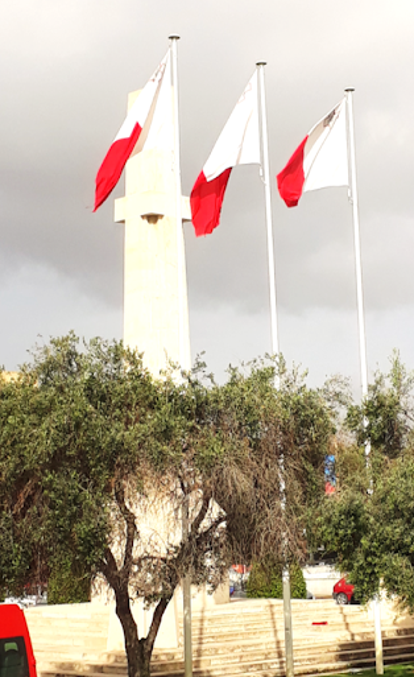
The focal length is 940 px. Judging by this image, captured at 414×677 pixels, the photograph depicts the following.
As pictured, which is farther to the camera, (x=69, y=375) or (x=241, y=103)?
(x=241, y=103)

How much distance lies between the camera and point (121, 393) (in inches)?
594

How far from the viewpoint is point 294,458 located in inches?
635

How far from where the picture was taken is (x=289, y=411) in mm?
15832

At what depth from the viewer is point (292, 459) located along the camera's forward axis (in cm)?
1604

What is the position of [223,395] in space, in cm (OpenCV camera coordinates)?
(27, 94, 1550)

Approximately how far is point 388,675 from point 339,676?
1083 millimetres

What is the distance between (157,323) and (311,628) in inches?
353

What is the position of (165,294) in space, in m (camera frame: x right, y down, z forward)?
(-1.02, -1.07, 23.21)

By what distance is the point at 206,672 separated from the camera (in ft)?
66.5

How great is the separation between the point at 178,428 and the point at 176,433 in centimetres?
10

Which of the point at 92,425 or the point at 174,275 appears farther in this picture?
the point at 174,275

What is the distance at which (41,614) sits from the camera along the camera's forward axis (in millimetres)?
26448

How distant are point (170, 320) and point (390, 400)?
7.97 metres

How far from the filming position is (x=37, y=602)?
46.7m

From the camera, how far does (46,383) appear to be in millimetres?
15330

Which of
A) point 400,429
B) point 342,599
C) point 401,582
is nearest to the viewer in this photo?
point 401,582

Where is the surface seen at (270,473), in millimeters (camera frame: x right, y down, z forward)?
(1069, 2248, 15644)

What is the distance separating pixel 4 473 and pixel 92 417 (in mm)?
1651

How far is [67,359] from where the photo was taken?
1542 cm

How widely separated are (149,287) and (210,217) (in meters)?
4.58

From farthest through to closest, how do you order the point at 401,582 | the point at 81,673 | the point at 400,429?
the point at 81,673
the point at 400,429
the point at 401,582
